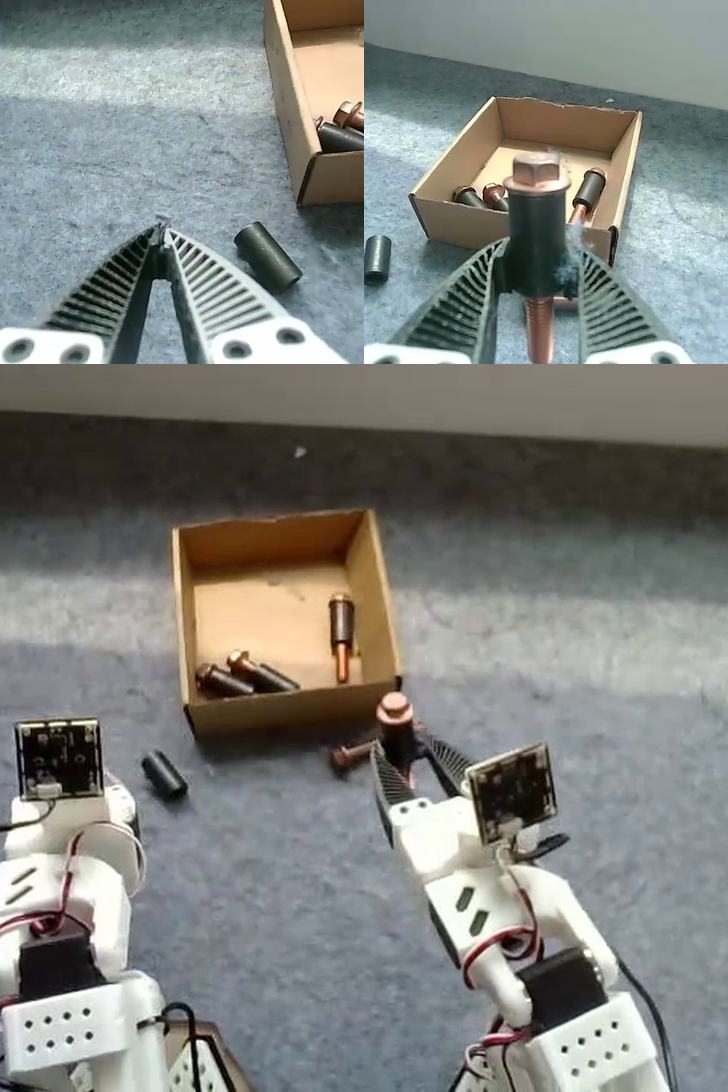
**Please determine how far apart the cardboard box at x=444, y=208 and pixel x=670, y=245 are. Give it in centimetres. Round it. Say it as you would aloud.**
seventeen centimetres

**how far away is the cardboard box at x=444, y=208 from the camera in this shot
Give it in centimetres. Round it. Say it as you would aloud.**
twenty-five centimetres

**Estimate the distance that separates pixel x=387, y=312 and pixel x=578, y=251. Give it in centimetres. Round it. Say it as you would aloud.**
eighteen centimetres

**Hey, which is nearer the camera, pixel x=610, y=86 or pixel x=670, y=245?**
pixel x=670, y=245

